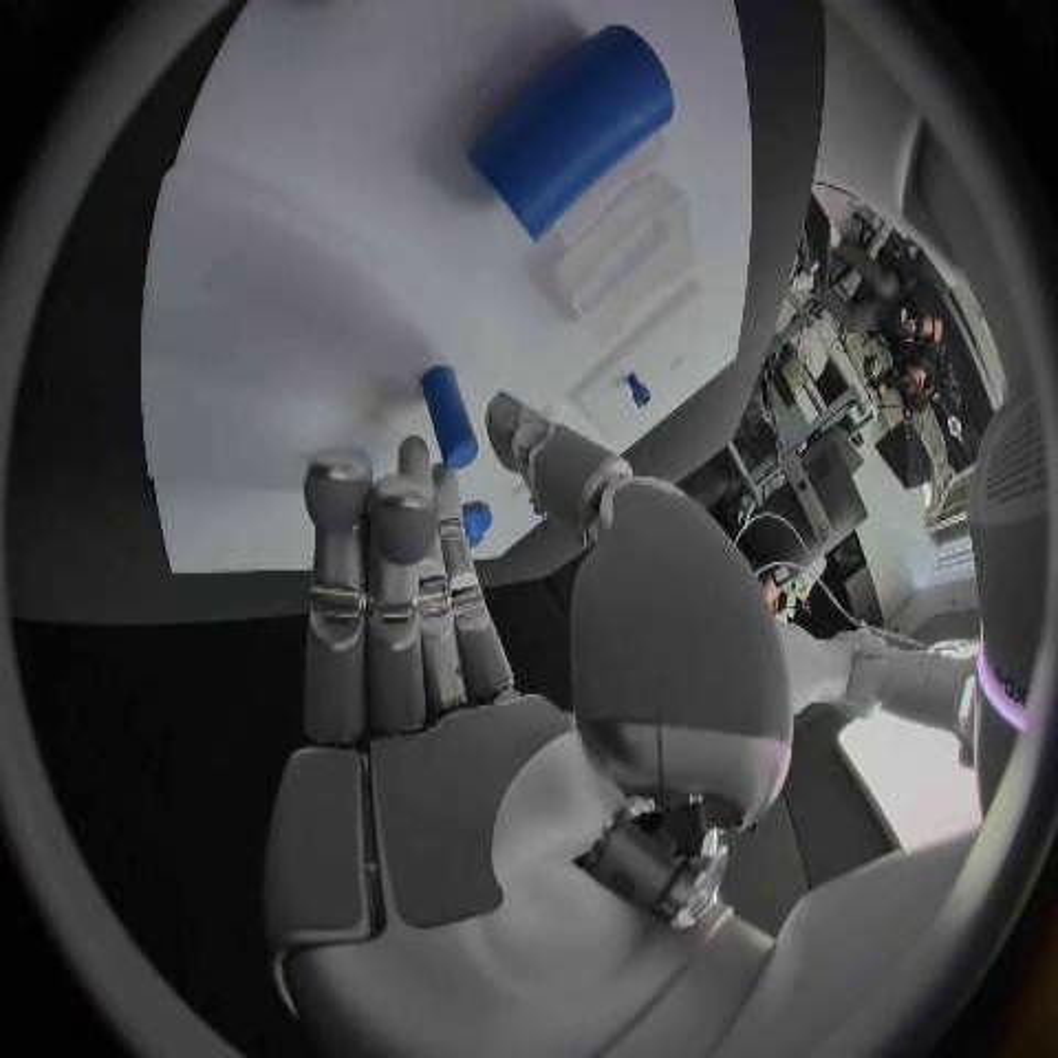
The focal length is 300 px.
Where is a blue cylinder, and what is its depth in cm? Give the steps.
Position in the image: (457, 441)
Opposite edges: (435, 366), (464, 466)
Apparent size = √((464 - 435)² + (466 - 366)²) = 104 px
Actual size ≈ 4.1 cm
Distance from the camera = focal length × actual size / apparent size = 300 × 4.1 / 104 = 11.8 cm
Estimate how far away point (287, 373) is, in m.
0.092
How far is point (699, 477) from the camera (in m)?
1.181
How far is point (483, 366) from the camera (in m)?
0.149
